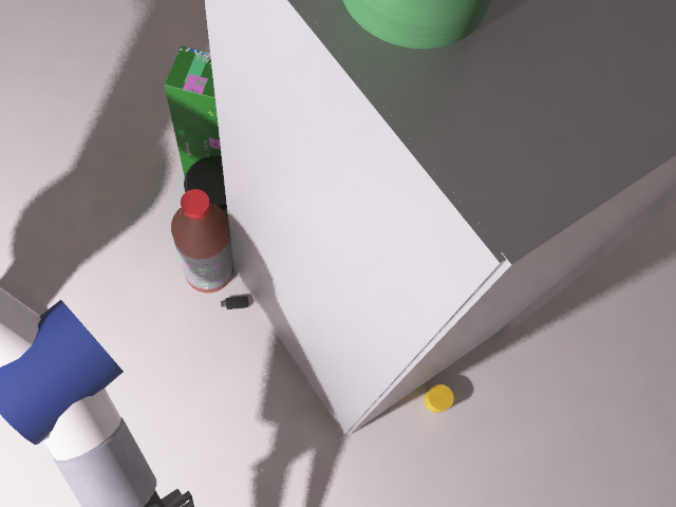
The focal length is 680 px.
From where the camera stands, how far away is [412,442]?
836mm

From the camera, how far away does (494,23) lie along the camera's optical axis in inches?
13.39

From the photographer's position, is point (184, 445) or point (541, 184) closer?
point (541, 184)

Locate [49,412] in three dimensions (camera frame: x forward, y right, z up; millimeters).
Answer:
(547, -237, -131)

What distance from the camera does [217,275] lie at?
2.718 feet

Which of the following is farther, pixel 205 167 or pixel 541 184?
pixel 205 167

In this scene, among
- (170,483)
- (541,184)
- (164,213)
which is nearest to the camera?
(541,184)

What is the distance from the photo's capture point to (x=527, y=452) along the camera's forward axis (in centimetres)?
84.6

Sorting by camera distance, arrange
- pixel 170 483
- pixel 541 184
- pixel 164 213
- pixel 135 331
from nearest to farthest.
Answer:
pixel 541 184 → pixel 170 483 → pixel 135 331 → pixel 164 213

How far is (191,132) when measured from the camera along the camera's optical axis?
813mm

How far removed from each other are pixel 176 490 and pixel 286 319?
21.4 centimetres

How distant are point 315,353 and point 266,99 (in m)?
0.355

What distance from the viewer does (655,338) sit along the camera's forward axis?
0.920 m

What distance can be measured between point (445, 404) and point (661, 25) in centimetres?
56.9

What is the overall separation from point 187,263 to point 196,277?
0.038 meters

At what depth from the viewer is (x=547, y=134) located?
31.9cm

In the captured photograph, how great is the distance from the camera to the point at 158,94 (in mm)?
983

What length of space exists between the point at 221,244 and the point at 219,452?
0.830ft

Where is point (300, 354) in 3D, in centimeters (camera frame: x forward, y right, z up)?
(80.1, -4.5, -11.9)

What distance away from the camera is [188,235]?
2.403 ft

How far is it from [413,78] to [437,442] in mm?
610

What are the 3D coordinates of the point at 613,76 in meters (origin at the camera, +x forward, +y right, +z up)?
(0.335, 0.132, 0.085)
